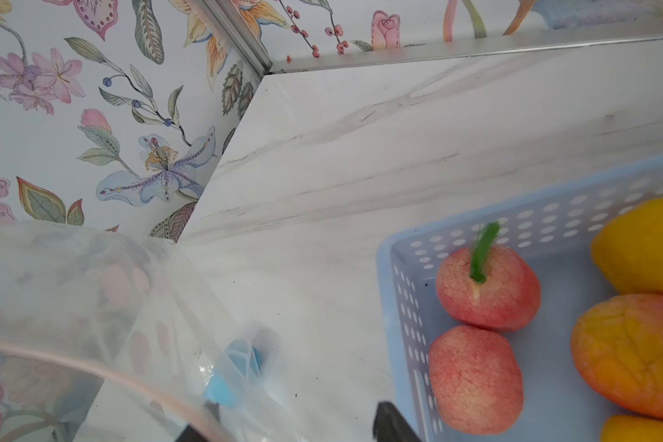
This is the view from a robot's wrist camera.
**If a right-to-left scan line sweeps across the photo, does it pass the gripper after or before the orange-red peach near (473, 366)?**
after

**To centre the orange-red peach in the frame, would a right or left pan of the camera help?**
right

